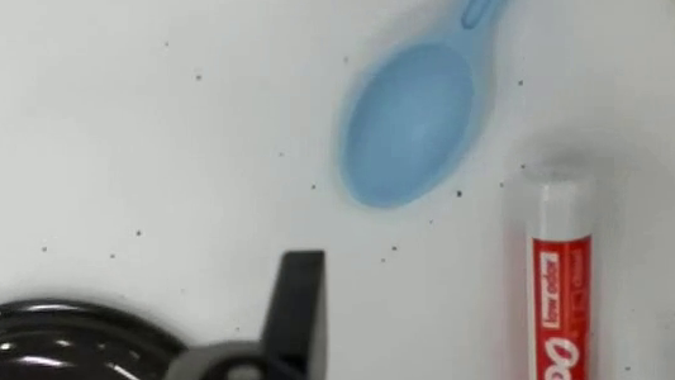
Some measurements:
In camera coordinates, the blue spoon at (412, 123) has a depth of 9.9 in.
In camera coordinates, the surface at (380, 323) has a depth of 10.8 in.
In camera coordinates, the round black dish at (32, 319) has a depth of 11.1 in.
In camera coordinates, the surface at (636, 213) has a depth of 10.0 in.
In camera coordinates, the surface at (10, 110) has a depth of 10.7 in.
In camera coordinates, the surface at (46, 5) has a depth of 10.3 in.
